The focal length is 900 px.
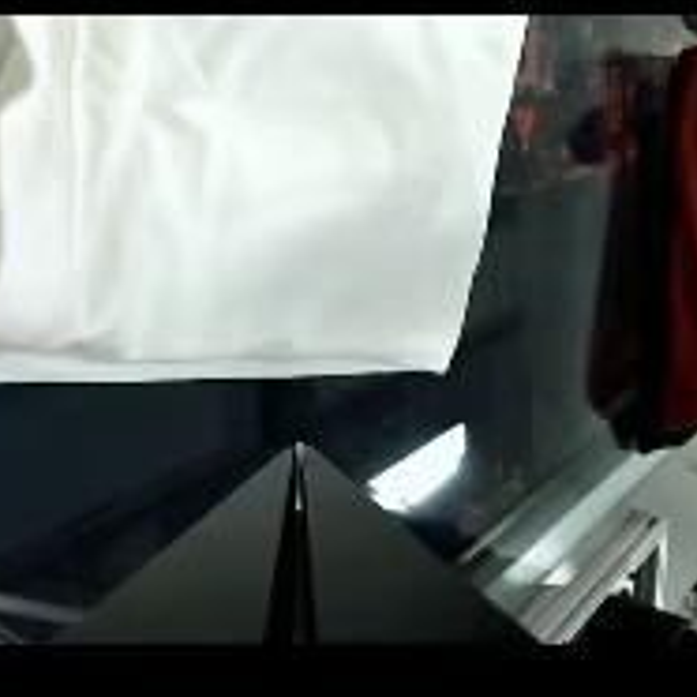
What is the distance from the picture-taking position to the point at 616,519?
2.897 feet

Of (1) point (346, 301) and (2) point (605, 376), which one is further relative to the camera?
(2) point (605, 376)

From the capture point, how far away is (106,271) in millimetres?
305

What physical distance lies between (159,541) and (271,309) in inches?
4.64

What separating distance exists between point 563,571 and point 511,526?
0.112 meters

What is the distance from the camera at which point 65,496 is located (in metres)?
0.358

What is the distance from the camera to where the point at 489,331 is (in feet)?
2.026

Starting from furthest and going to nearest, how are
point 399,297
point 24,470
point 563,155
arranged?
point 563,155 → point 399,297 → point 24,470

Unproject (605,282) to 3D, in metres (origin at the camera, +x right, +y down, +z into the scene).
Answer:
(0.211, -0.054, 0.756)

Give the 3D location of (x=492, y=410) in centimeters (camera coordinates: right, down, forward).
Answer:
(10.2, 4.4, 64.6)

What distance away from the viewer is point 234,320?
37.6cm

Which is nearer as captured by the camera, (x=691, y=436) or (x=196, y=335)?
(x=196, y=335)

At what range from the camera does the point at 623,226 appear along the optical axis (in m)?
0.764

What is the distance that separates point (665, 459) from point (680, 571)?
0.640 ft

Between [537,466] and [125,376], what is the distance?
45.0 cm

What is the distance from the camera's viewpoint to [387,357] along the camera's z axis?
477 mm

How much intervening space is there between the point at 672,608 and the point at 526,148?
2.232ft

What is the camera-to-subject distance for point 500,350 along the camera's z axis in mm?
636

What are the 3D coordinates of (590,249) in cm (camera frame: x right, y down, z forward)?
(18.9, -7.8, 71.9)

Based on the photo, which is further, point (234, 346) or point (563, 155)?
point (563, 155)

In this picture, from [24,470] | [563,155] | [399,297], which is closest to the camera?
[24,470]

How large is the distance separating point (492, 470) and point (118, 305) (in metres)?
0.413

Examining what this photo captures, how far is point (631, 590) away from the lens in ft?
2.878
